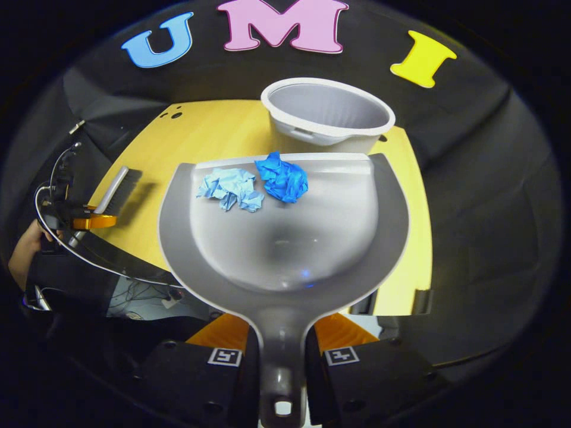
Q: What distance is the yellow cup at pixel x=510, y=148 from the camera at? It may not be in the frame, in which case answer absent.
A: absent
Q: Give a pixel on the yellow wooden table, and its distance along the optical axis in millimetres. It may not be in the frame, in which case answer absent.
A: x=216, y=137, 389 millimetres
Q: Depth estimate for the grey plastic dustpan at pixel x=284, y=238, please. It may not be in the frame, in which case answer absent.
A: About 163 millimetres
